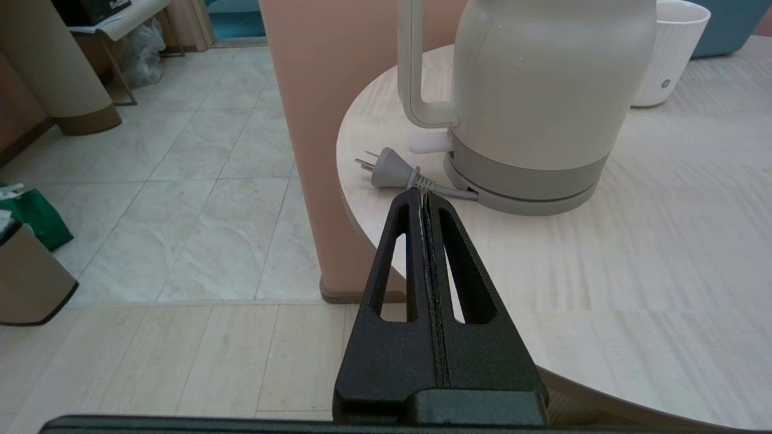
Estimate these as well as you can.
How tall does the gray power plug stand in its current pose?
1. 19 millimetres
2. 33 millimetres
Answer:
2.
